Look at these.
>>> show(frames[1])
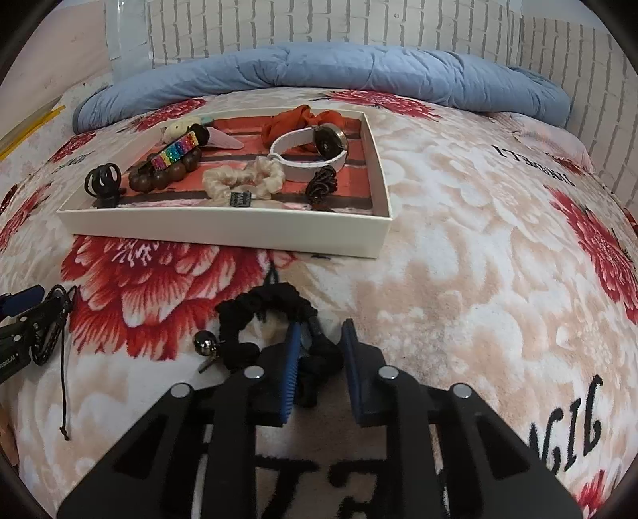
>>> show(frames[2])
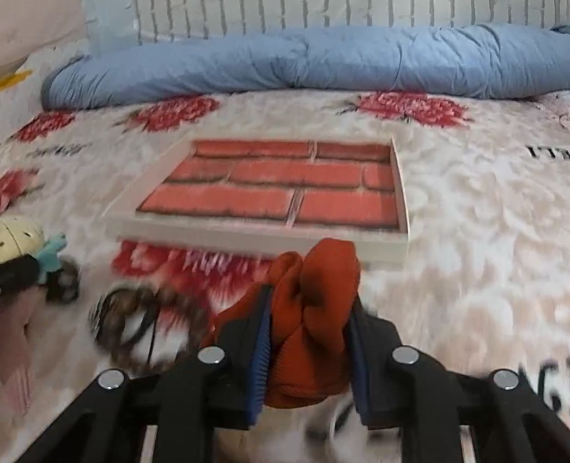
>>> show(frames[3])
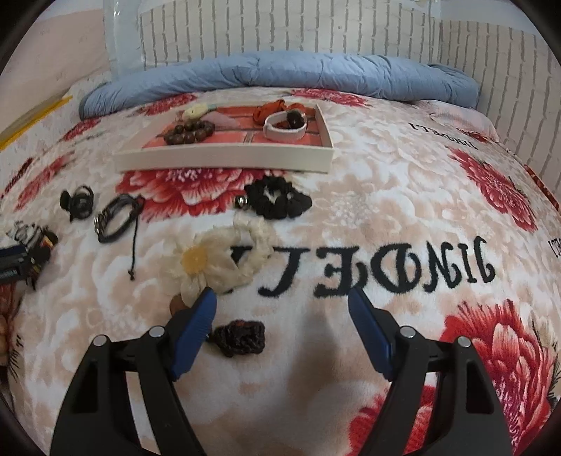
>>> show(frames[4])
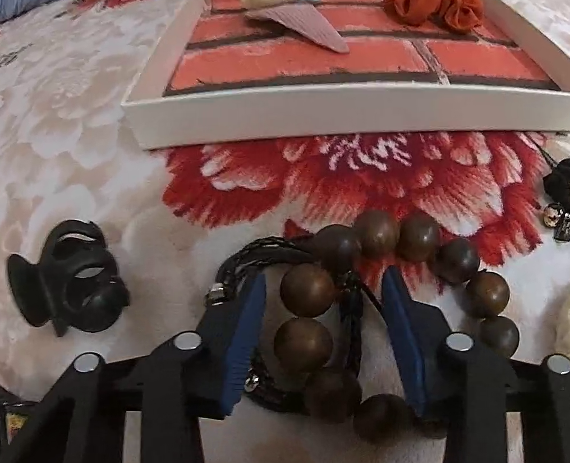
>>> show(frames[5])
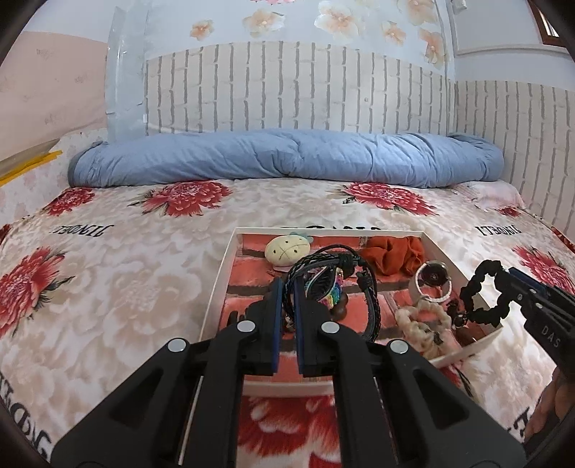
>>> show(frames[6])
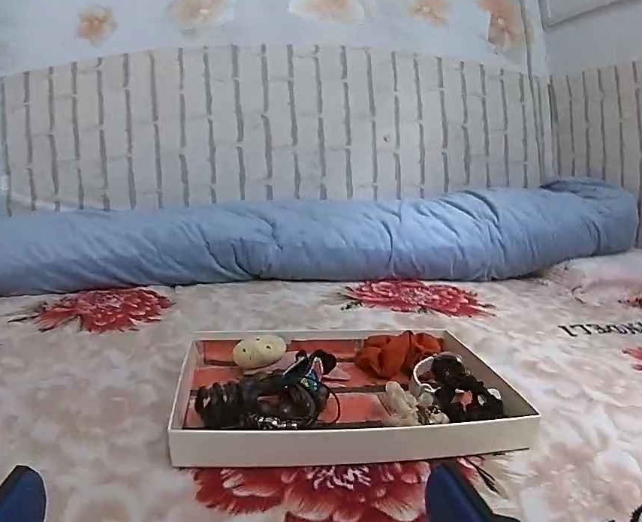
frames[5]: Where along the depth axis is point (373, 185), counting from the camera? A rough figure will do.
Approximately 696 mm.
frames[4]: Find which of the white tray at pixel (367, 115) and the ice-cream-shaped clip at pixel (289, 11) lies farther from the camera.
The ice-cream-shaped clip.
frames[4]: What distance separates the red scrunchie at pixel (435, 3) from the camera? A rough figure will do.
Approximately 246 mm.
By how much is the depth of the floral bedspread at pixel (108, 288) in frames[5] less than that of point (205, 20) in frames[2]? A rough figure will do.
895 mm.
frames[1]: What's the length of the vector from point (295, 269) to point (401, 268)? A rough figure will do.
Approximately 67 mm.
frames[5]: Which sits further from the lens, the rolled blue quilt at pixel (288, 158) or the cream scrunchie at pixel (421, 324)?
The rolled blue quilt.
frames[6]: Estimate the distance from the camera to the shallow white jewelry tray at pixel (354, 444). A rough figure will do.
Approximately 342 mm.
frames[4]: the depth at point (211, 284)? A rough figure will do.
Approximately 146 mm.
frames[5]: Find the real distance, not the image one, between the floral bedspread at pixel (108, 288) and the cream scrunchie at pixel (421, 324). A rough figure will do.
Approximately 390 mm.
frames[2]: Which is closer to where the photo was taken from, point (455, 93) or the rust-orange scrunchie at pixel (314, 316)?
The rust-orange scrunchie at pixel (314, 316).
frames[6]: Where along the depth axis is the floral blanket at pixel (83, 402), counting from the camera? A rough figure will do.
Approximately 414 mm.
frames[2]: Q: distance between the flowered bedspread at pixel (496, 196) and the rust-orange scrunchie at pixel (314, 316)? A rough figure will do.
Approximately 373 mm.
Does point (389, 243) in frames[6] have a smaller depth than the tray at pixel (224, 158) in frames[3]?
No.
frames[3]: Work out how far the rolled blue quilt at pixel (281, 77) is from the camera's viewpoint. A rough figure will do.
Approximately 658 mm.
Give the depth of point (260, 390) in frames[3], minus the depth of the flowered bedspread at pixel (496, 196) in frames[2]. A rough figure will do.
-262 mm.
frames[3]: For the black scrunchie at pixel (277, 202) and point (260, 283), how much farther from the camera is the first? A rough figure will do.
Approximately 41 mm.
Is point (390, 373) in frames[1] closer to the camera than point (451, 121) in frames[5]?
Yes.
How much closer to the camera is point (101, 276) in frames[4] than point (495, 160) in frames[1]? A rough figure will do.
163 mm.
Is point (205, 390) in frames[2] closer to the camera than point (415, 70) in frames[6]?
Yes.
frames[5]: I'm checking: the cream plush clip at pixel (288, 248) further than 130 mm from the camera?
Yes.
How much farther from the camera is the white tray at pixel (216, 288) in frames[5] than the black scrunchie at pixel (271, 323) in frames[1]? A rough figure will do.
90 mm.
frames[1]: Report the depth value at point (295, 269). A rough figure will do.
Approximately 155 mm.
